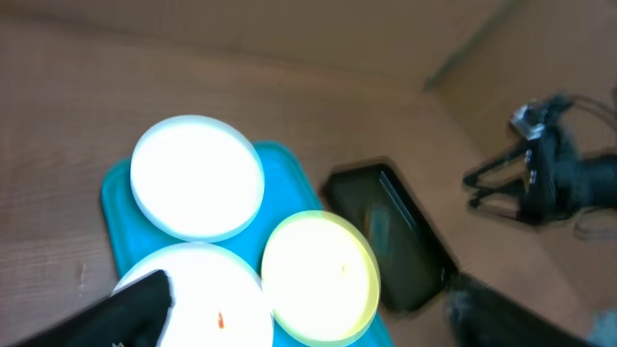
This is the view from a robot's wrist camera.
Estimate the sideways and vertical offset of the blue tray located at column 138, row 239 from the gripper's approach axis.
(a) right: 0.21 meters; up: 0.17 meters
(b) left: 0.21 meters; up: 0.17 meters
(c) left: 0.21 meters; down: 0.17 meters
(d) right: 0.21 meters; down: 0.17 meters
(c)
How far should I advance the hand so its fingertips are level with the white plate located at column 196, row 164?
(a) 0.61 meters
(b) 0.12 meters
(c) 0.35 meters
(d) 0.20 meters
(c)
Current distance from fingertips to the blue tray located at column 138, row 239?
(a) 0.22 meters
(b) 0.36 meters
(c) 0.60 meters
(b)
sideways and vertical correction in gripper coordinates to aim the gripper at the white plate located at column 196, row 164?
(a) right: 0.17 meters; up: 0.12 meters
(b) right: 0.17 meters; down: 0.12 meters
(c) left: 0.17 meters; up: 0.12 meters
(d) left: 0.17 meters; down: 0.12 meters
(d)
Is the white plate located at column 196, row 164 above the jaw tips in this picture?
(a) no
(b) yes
(b)
